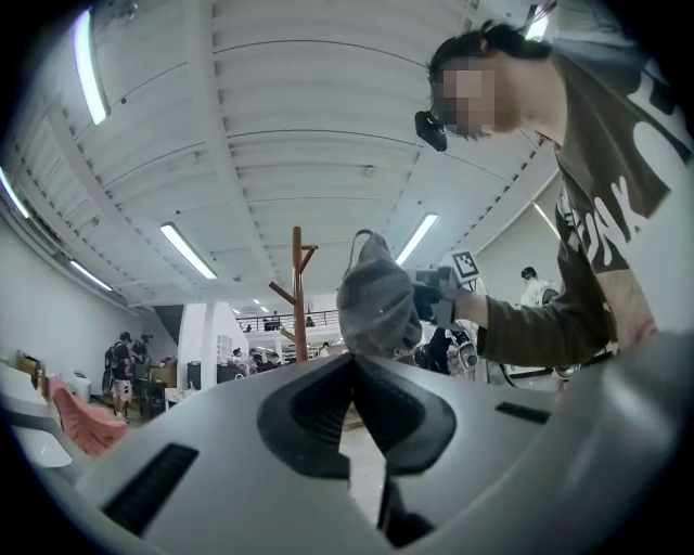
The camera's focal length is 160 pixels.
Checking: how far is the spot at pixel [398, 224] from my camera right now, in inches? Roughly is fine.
About 93 in.
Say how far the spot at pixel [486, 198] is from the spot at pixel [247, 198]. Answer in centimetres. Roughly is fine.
About 345 cm.
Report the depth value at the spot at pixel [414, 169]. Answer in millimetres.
About 1568 mm.
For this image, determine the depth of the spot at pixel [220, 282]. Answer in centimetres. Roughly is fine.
About 283 cm.
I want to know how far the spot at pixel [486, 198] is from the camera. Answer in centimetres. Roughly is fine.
About 207 cm.
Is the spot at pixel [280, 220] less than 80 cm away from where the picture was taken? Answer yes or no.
No.
